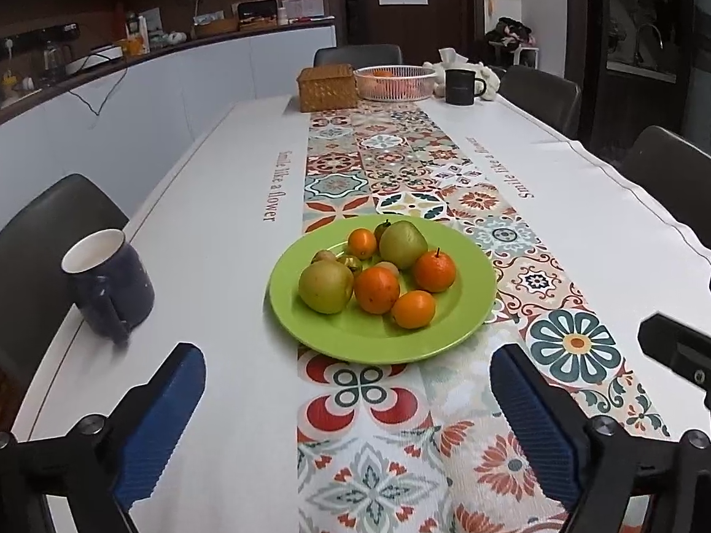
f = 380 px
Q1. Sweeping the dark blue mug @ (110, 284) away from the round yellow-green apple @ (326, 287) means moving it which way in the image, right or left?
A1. left

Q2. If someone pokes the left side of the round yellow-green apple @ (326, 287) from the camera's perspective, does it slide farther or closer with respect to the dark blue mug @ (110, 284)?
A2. farther

